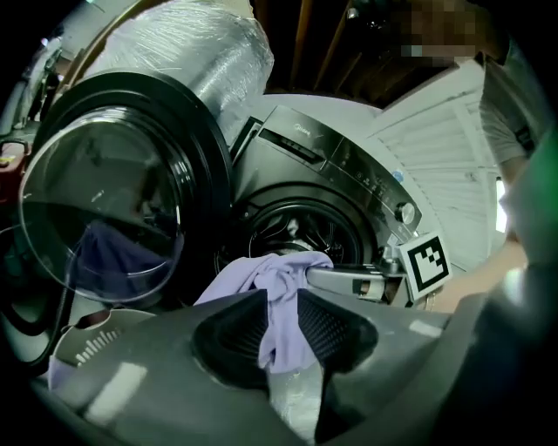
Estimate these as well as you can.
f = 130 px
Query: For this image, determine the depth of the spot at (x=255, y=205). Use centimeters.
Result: Depth: 34.0 cm.
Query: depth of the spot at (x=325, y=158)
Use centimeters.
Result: It's about 29.7 cm away.
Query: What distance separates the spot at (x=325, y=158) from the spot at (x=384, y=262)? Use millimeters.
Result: About 265 mm.
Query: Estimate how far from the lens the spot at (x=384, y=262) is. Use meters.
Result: It's roughly 0.145 m from the lens.
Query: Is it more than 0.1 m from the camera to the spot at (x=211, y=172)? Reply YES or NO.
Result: YES
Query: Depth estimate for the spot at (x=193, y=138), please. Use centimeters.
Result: About 16.8 cm.
